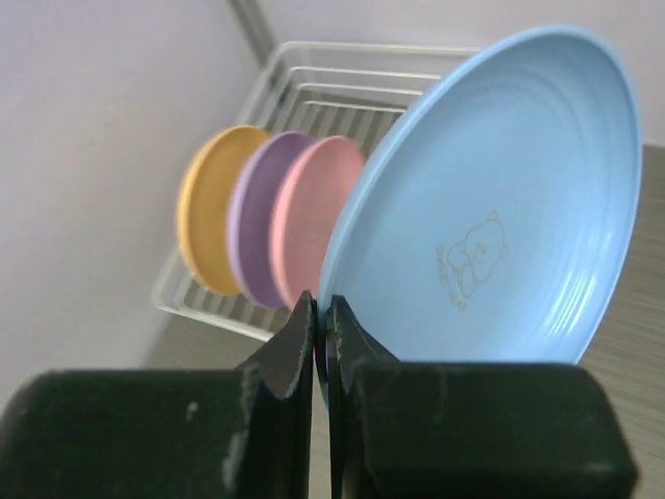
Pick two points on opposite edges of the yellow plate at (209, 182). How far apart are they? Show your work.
Physical size ≈ 17.6 cm
Edges: (201, 283), (231, 128)
Size in pixels = √((231 − 201)² + (283 − 128)²) = 158 px
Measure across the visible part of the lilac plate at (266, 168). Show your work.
Physical size ≈ 17.4 cm
Edges: (247, 297), (279, 134)
Size in pixels = √((279 − 247)² + (297 − 134)²) = 166 px
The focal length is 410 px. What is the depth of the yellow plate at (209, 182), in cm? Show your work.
Depth = focal length × physical size ÷ size in pixels = 410 × 17.6 ÷ 158 = 45.7 cm
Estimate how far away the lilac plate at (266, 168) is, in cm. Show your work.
Depth = focal length × physical size ÷ size in pixels = 410 × 17.4 ÷ 166 = 43.0 cm
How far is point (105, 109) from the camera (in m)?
0.44
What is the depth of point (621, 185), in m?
0.21
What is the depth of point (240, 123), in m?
0.64
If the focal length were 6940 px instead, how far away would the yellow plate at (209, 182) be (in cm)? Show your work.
Depth = focal length × physical size ÷ size in pixels = 6940 × 17.6 ÷ 158 = 773.1 cm
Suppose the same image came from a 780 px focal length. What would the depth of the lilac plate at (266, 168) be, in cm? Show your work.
Depth = focal length × physical size ÷ size in pixels = 780 × 17.4 ÷ 166 = 81.8 cm
